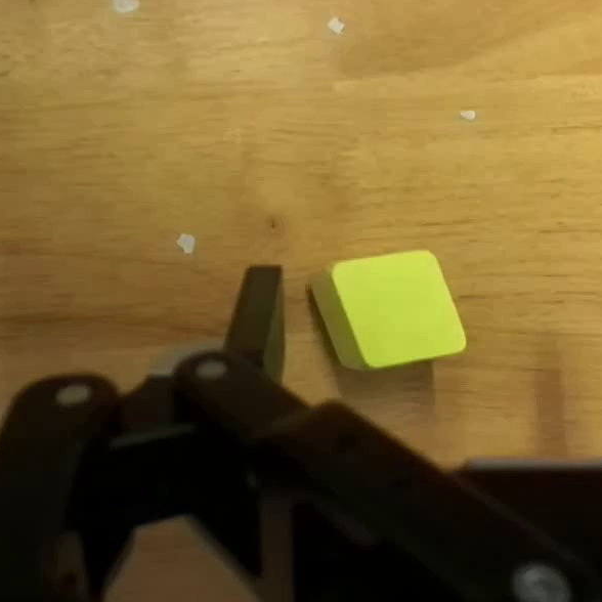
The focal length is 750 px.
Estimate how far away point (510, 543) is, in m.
0.07
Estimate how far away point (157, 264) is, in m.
0.22
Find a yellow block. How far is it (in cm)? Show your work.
Position in the image: (399, 310)
Endpoints: (322, 323), (452, 298)
Apparent span = √((452 − 322)² + (323 − 298)²) = 132 px
Actual span ≈ 3.9 cm
Depth = focal length × actual span / apparent span = 750 × 3.9 / 132 = 22.2 cm
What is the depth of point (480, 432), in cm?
23.3
